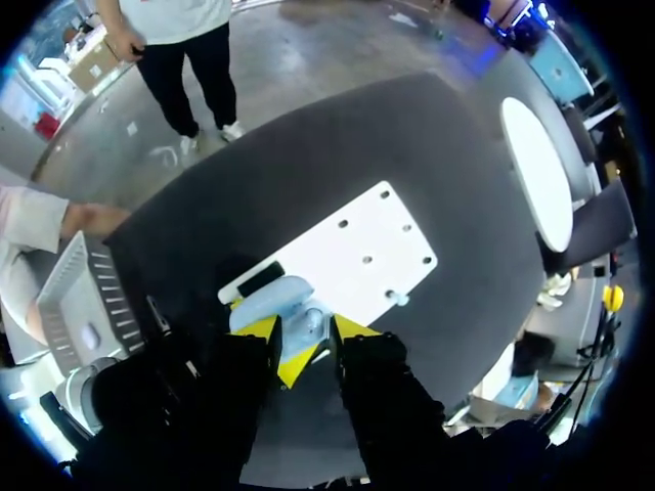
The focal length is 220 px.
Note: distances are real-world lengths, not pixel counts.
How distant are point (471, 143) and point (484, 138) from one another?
0.070m

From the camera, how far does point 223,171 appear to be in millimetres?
294

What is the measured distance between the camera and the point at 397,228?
299 mm

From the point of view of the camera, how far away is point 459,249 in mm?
311

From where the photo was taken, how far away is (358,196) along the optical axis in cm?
30.6

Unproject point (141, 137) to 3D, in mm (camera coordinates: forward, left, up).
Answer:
(989, 1167, 684)

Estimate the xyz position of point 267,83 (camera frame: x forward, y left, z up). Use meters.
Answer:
(1.077, 0.295, 0.973)

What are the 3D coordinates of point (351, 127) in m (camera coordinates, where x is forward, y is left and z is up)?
(0.322, -0.061, 0.185)

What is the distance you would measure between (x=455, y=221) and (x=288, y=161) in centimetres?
29.5

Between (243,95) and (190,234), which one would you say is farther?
(243,95)

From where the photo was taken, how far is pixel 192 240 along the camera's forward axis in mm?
276

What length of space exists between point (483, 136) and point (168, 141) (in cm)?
148.2

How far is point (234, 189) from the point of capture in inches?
11.50

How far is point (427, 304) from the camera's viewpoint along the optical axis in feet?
0.967

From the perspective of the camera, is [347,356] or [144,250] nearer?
[347,356]

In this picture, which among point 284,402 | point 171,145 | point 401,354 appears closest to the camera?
point 401,354

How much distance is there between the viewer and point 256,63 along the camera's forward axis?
110.1cm

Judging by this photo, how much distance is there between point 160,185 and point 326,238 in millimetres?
1147

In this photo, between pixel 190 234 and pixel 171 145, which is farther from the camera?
pixel 171 145

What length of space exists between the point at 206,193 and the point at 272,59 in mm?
1452

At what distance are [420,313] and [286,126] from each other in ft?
1.188

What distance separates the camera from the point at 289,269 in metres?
0.280

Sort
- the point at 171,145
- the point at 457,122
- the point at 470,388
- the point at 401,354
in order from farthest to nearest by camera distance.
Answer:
the point at 171,145 > the point at 457,122 > the point at 470,388 > the point at 401,354
